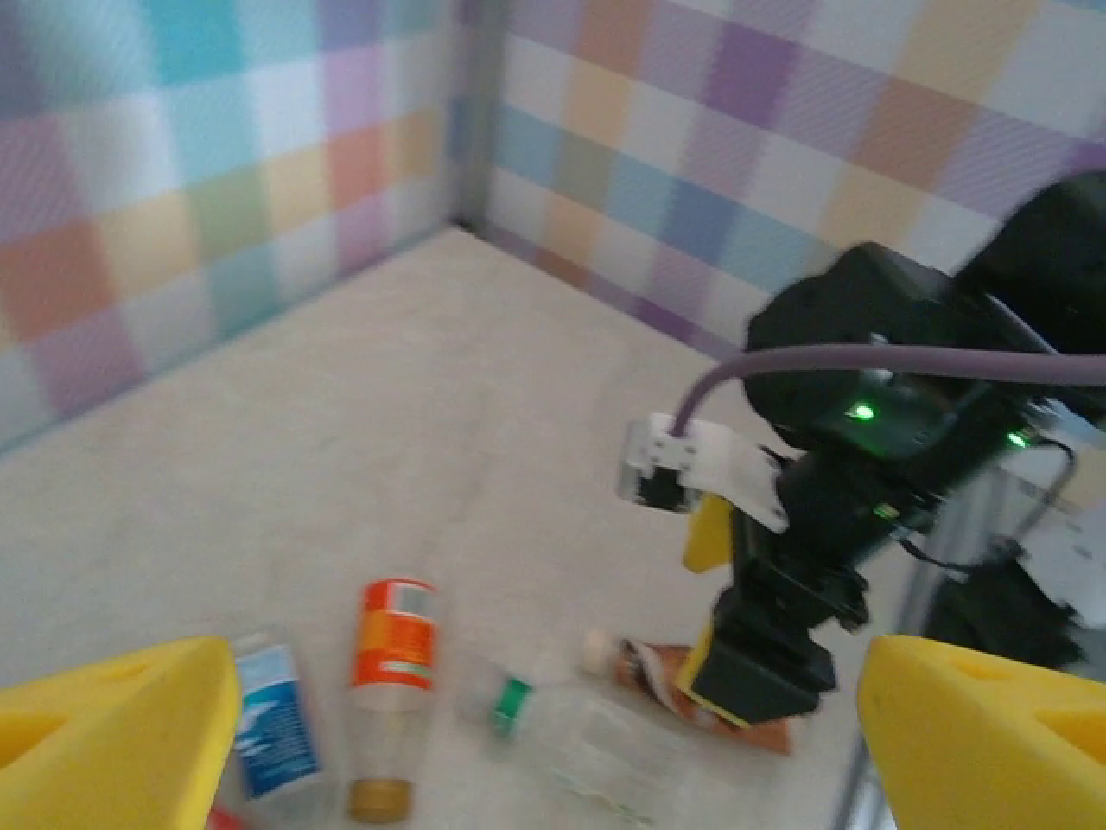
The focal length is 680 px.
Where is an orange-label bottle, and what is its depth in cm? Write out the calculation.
Pixel: (398, 638)
Endpoints: (392, 681), (400, 577)
Size in the image = √((400 - 392)² + (681 - 577)²) = 104 px
True size ≈ 7.2 cm
Depth = focal length · true size / size in the image = 680 · 7.2 / 104 = 47.1 cm
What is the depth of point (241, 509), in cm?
58.3
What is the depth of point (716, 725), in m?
0.48
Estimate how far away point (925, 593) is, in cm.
62.7
